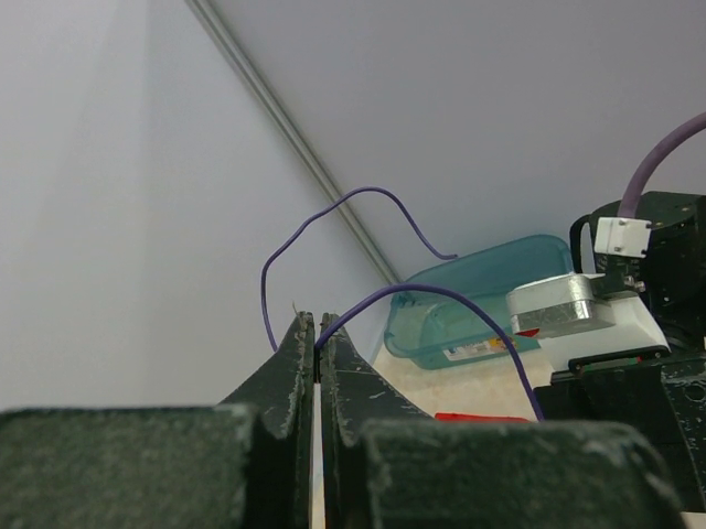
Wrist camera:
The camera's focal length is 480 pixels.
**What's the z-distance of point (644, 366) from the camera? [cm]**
25.0 cm or so.

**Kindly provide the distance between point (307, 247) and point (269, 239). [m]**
I'd say 0.105 m.

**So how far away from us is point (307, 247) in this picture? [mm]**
I'd say 1011 mm.

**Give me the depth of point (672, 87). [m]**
Close to 0.718 m.

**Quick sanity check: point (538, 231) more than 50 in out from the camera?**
No.

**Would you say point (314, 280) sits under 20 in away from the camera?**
No.

